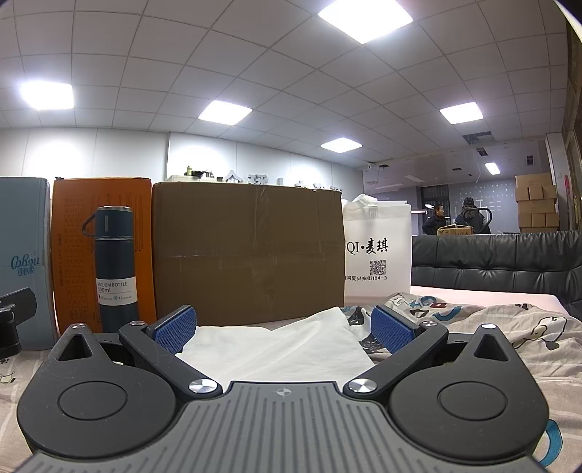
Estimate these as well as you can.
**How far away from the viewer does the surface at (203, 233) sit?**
19.4 inches

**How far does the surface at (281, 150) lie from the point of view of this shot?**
185.0 inches

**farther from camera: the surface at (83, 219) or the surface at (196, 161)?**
the surface at (196, 161)

